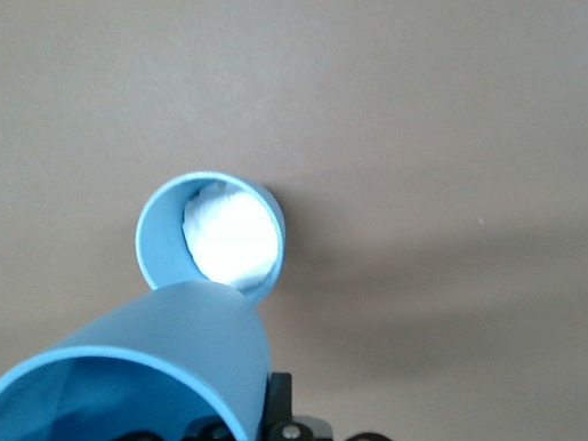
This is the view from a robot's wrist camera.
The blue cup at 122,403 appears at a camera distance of 162 mm.
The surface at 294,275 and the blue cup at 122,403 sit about 192 mm from each other.
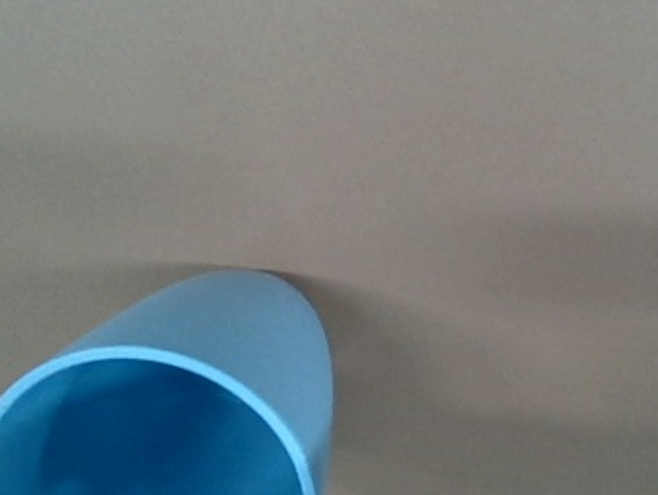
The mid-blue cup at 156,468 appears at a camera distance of 234 mm.
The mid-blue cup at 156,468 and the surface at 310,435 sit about 79 mm from each other.
